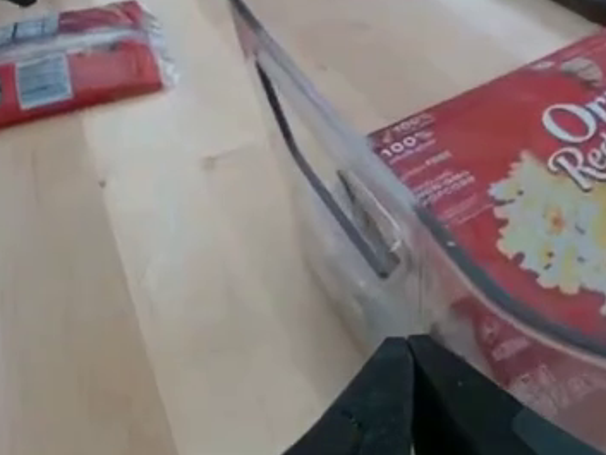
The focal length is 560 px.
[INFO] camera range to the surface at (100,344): 8 inches
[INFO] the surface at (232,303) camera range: 8 inches
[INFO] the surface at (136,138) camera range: 11 inches
